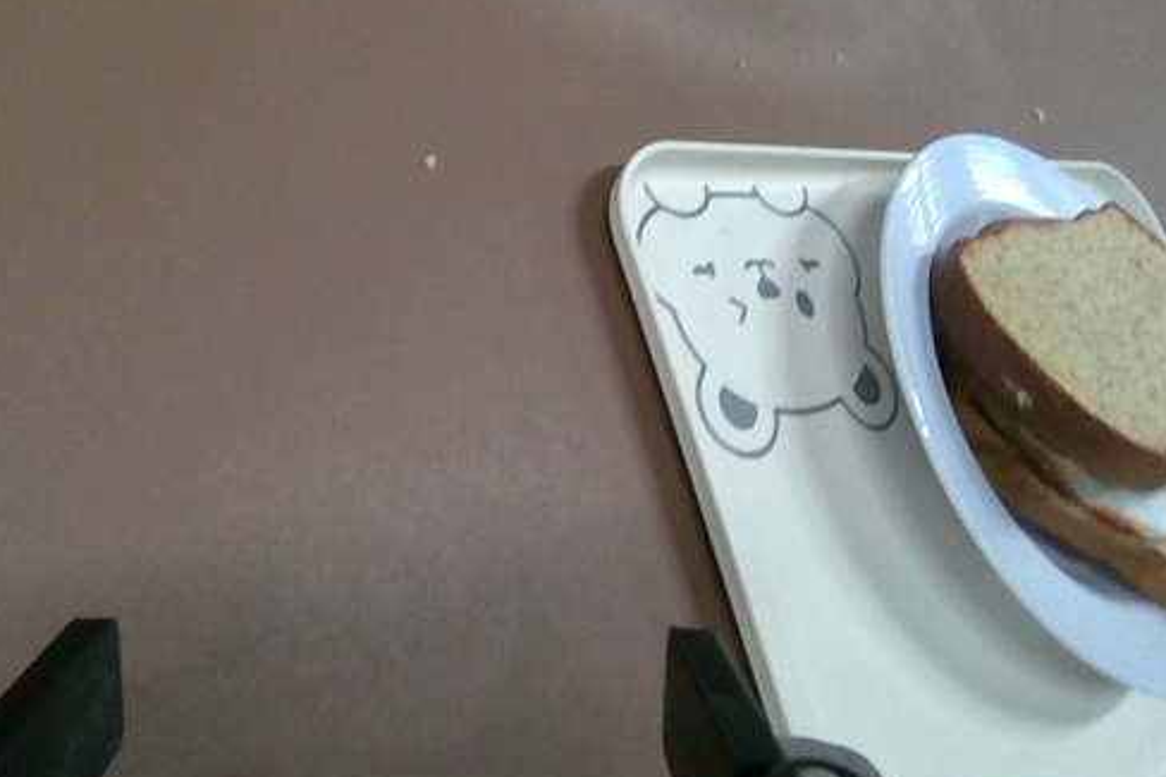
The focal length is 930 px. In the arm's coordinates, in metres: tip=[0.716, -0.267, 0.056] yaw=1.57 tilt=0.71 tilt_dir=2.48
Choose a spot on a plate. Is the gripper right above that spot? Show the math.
Plate: pixel (968, 182)
Spot straight below the gripper: (291, 700)
Gap right in the picture ≈ 0.256 m
Gap up in the picture ≈ 0.193 m
Picture right, in the arm's axes = (cos(yaw), sin(yaw)) = (cos(1.57), sin(1.57)) = (0.001, 1.000)
Picture up, in the arm's axes = (-sin(yaw), cos(yaw)) = (-1.000, 0.001)
Move = gap right * picture right + gap up * picture up = 0.256 * (0.001, 1.000) + 0.193 * (-1.000, 0.001) = (-0.193, 0.256) m
Goal = tip + move = (0.716, -0.267) + (-0.193, 0.256) = (0.523, -0.011) m
Distance to move = sqrt((-0.193)^2 + 0.256^2) = 0.321 m
Lined up (within 0.02 m)? 0.321 >= 0.02, so no
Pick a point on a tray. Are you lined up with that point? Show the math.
Tray: pixel (890, 649)
Spot straight below the gripper: (291, 700)
Gap right in the picture ≈ 0.201 m
Gap up in the picture ≈ 0.018 m
Picture right, in the arm's axes = (cos(yaw), sin(yaw)) = (cos(1.57), sin(1.57)) = (0.001, 1.000)
Picture up, in the arm's axes = (-sin(yaw), cos(yaw)) = (-1.000, 0.001)
Move = gap right * picture right + gap up * picture up = 0.201 * (0.001, 1.000) + 0.018 * (-1.000, 0.001) = (-0.018, 0.201) m
Goal = tip + move = (0.716, -0.267) + (-0.018, 0.201) = (0.698, -0.066) m
Distance to move = sqrt((-0.018)^2 + 0.201^2) = 0.202 m
Lined up (within 0.02 m)? 0.202 >= 0.02, so no
